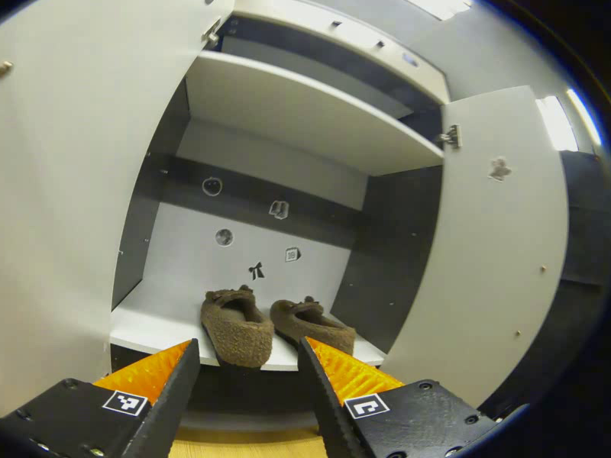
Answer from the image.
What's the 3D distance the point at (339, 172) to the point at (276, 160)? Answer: Straight line: 6.6 in.
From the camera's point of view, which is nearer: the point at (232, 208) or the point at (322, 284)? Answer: It's the point at (232, 208).
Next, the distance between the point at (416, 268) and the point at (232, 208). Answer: About 15.8 in.
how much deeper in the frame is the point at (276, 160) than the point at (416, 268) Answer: 4.6 in behind.
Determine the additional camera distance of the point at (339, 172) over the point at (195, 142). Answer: I'd say 5.8 in.
